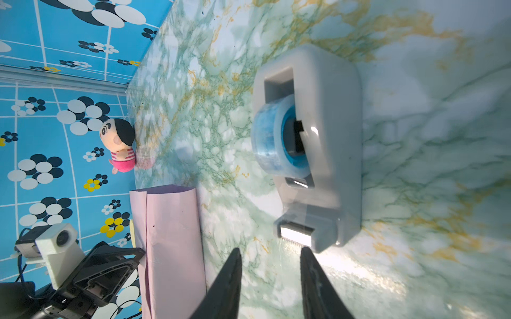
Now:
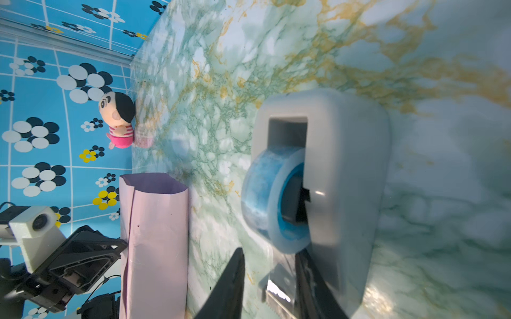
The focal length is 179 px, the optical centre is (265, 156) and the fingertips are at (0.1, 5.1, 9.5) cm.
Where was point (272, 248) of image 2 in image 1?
[283, 194]
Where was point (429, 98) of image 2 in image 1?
[382, 45]
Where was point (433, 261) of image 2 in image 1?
[407, 168]
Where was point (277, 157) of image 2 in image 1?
[273, 106]
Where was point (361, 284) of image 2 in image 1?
[358, 211]
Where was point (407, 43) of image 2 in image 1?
[361, 9]
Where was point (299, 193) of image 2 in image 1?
[293, 132]
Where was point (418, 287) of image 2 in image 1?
[400, 194]
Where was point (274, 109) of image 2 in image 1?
[267, 72]
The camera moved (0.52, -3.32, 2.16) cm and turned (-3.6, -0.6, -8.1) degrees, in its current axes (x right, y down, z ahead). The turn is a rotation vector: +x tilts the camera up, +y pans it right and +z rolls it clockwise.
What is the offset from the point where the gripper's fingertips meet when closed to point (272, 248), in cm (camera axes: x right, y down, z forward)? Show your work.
Match in image 1: (283, 194)
Lens distortion: small
With the camera's turn undone = (283, 194) rotated by (3.6, 0.6, 8.1) degrees = (280, 185)
Shift in y = 185 - 248 = -63 px
Pixels from centre = 185 - 156 = 29 px
Depth = (focal length * move down - pixels from centre * move ahead) / shift = (179 * (-3.32) - 29 * 2.16) / (-63) = (-594.28 - 62.64) / (-63) = -656.92 / (-63) = 10.4 cm
Right of the camera ~ 0.4 cm
Down from the camera ~ 5.0 cm
Offset = (right, down, depth) - fingertips = (0.4, 5.0, 10.4) - (0.1, 5.1, 9.5) = (0.3, -0.1, 0.9) cm
Would the fingertips close on that exact spot? maybe
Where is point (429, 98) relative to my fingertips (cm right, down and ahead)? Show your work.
Match in image 1: (382, 45)
Lens distortion: small, but non-square pixels can throw off triangulation
Estimated depth ~ 8.1 cm
Right of the camera = (x - centre x) * depth / focal length = (429 - 265) * 8.1 / 179 = 7.4 cm
Down from the camera = (y - centre y) * depth / focal length = (98 - 156) * 8.1 / 179 = -2.6 cm
Offset = (right, down, depth) - fingertips = (7.4, -2.6, 8.1) - (0.1, 5.1, 9.5) = (7.3, -7.7, -1.4) cm
Would the fingertips close on that exact spot? no
